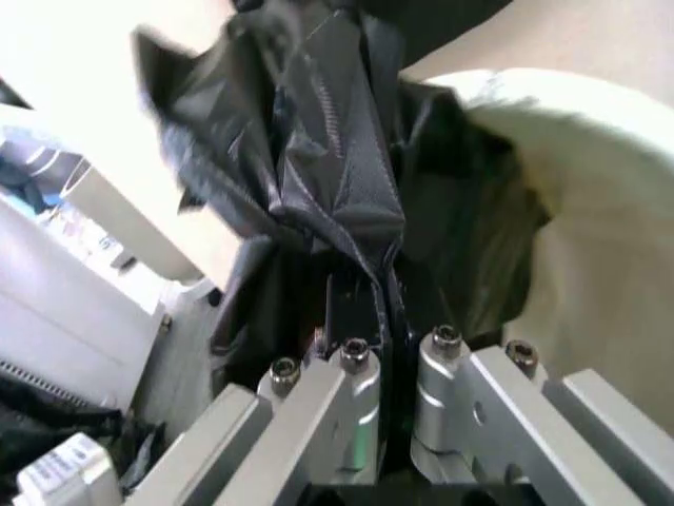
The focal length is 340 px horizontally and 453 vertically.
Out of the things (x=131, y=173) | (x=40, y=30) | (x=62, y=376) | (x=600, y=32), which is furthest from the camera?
(x=62, y=376)

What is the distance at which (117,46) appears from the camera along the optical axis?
1.447 feet

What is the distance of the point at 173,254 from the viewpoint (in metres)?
1.037

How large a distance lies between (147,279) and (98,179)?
2.641ft

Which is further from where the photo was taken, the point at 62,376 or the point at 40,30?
the point at 62,376

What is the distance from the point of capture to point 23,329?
2.935ft

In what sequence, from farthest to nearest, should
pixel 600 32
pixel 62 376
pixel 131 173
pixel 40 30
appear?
pixel 62 376
pixel 131 173
pixel 40 30
pixel 600 32

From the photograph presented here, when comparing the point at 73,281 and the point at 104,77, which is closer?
the point at 104,77

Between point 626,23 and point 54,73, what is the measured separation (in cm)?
70.5

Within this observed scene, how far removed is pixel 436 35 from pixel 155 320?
1.227 meters

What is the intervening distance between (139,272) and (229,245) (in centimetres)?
127.3

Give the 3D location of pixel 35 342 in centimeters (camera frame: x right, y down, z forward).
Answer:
(-80.7, 17.5, 91.2)

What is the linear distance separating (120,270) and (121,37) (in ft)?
5.352

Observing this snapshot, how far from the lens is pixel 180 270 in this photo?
1.087m

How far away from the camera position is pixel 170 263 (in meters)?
1.059

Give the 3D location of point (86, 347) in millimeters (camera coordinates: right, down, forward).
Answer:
(-744, 206, 1018)

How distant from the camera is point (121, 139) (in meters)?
0.539

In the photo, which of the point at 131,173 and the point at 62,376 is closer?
the point at 131,173

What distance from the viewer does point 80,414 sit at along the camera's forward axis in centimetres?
91.9

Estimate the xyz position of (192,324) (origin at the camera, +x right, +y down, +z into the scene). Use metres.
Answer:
(-0.509, 0.184, 1.225)

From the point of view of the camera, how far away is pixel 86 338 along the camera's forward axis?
40.29 inches

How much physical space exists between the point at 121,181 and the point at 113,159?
1.58 inches

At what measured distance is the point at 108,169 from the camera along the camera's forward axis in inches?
23.07
